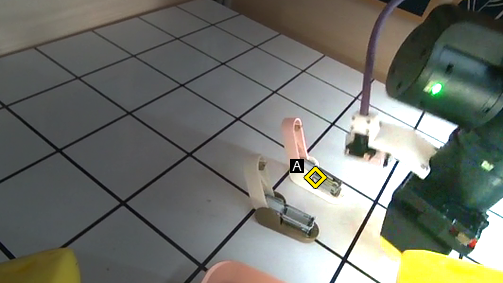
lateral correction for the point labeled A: Right
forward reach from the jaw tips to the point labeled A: 28.6 cm
